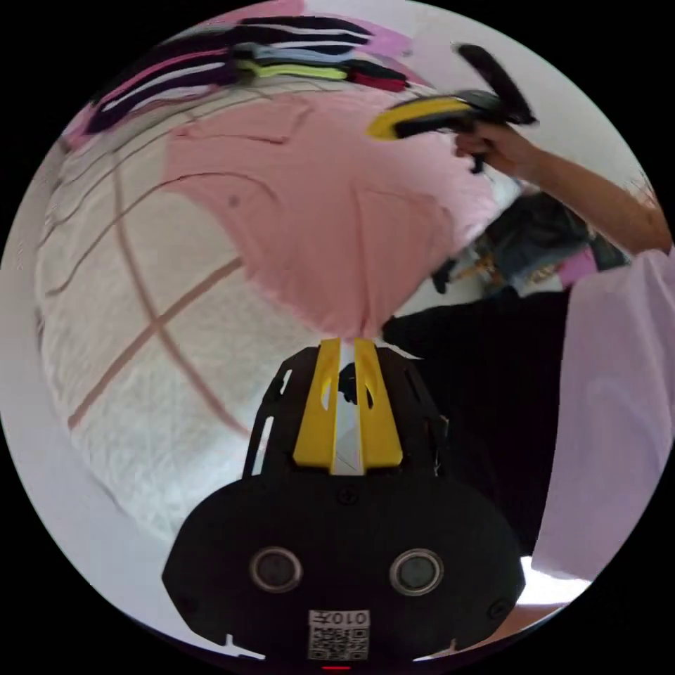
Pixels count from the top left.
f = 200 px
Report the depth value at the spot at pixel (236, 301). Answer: 20.1 cm
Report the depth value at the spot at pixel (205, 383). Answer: 18.4 cm
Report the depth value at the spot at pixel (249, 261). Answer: 20.7 cm
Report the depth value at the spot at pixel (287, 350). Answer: 21.7 cm
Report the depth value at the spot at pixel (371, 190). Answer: 25.8 cm
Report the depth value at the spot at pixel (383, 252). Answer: 25.3 cm
